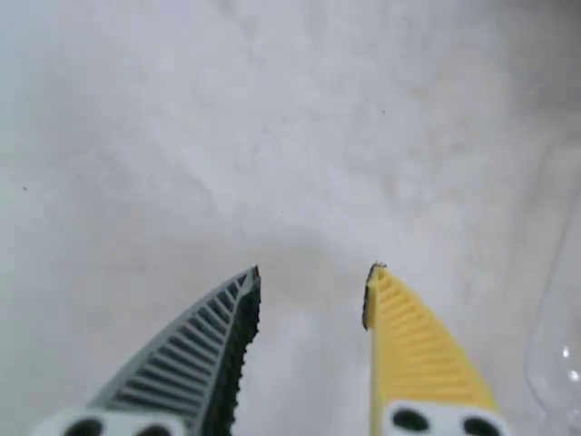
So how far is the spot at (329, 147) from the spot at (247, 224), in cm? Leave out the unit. 4.3
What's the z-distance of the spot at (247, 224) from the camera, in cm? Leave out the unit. 15.8
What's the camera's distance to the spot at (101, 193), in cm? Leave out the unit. 16.8
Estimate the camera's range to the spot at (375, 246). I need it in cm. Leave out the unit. 15.0
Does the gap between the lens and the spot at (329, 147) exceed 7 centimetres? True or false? True
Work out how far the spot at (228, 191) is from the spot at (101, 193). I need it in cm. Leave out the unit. 5.4
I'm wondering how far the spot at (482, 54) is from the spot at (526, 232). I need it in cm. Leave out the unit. 6.2
